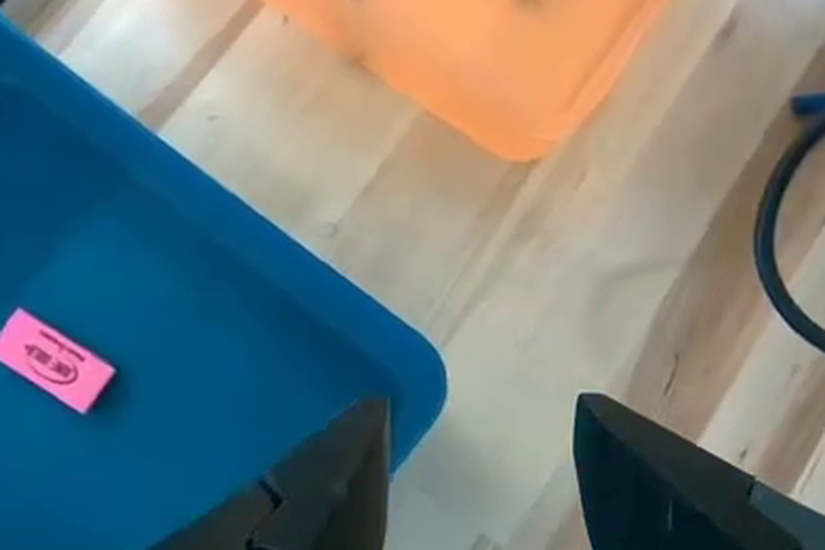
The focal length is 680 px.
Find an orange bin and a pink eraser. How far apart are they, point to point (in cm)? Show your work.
Orange bin: at (508, 60), depth ≈ 31.3 cm
Pink eraser: at (32, 346), depth ≈ 27.0 cm
Offset across the image ≈ 23.4 cm
Depth offset = 31.3 − 27.0 = 4.3 cm
Distance = √(offset across the image² + depth offset²) = √(23.4² + 4.3²) = 23.8 cm
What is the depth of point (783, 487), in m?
0.285
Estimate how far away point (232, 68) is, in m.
0.306
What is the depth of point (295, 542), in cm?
6.1
